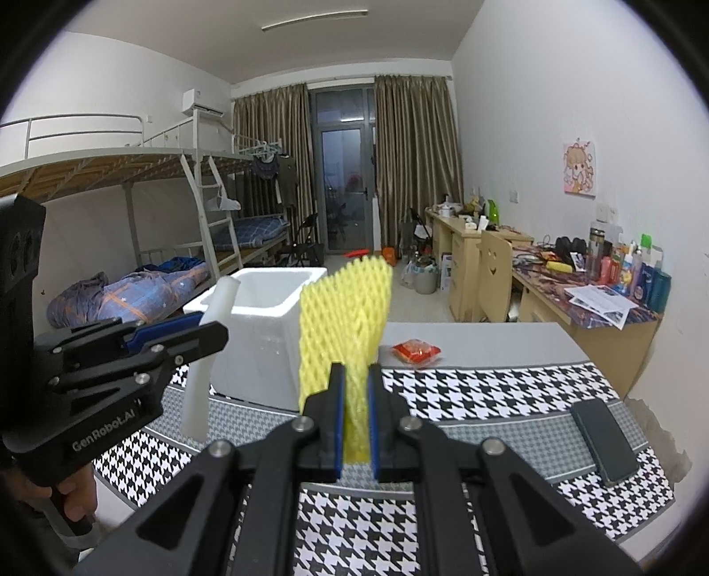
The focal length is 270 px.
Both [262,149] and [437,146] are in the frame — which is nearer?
[262,149]

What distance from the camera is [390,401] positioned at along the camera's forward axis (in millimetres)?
91

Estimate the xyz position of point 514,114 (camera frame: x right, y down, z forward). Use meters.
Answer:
(1.249, -1.478, 1.476)

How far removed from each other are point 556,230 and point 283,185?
3033 mm

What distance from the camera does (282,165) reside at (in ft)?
9.94

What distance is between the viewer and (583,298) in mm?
631

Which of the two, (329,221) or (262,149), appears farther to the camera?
(329,221)

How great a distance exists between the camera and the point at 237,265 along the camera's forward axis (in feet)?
6.99

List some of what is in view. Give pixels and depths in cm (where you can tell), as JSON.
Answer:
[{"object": "yellow foam net sleeve", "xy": [343, 310]}, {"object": "open white foam box", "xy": [270, 328], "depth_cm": 29.9}, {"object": "white strip", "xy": [200, 398], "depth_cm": 12.9}, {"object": "red packet", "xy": [416, 350], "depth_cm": 44.3}, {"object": "dark phone", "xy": [605, 447]}]

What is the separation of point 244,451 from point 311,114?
4.17m

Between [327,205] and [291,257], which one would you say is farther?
[327,205]

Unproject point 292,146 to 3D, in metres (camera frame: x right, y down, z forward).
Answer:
(-0.880, -2.158, 3.270)

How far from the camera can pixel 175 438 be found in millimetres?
287

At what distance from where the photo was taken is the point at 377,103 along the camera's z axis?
2.92 metres

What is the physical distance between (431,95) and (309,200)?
2.31 m

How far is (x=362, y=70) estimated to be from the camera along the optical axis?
8.976 ft

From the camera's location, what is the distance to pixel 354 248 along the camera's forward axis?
13.060 feet

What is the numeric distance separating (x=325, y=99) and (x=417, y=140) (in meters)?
1.47
